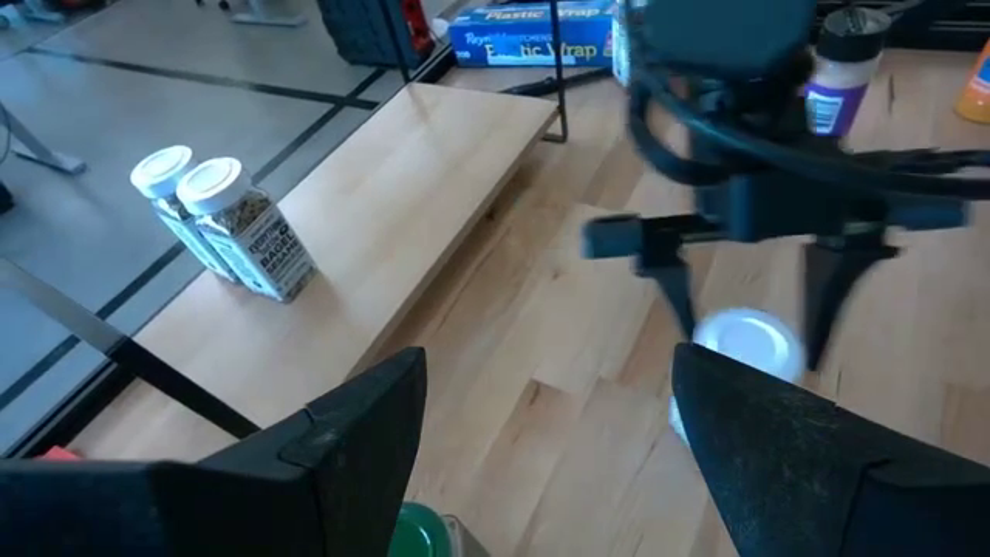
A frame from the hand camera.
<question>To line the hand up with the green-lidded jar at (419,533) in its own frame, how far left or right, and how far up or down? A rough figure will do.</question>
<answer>In the gripper's own frame, pointing the fingers straight at the green-lidded jar at (419,533) calls for a shift of 4 cm left and 11 cm down.</answer>
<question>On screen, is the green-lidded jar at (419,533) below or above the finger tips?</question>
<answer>In the shot, the green-lidded jar at (419,533) is below the finger tips.</answer>
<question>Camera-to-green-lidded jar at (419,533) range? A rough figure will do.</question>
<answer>The distance from the camera to the green-lidded jar at (419,533) is 20 cm.</answer>
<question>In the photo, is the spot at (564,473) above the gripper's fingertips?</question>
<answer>No.</answer>
